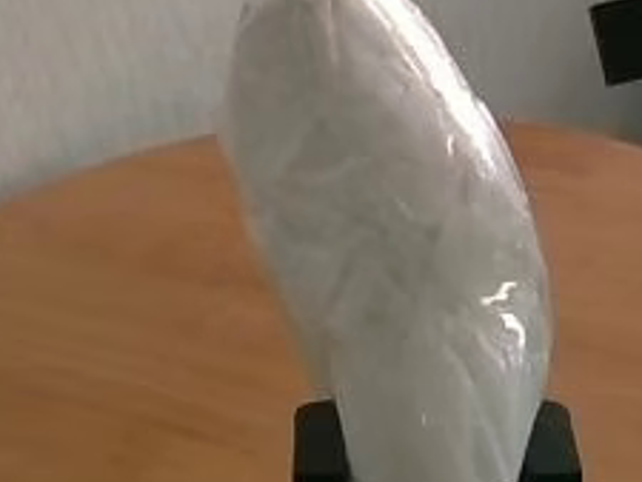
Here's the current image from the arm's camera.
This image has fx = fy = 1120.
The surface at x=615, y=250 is 0 millimeters above the table.
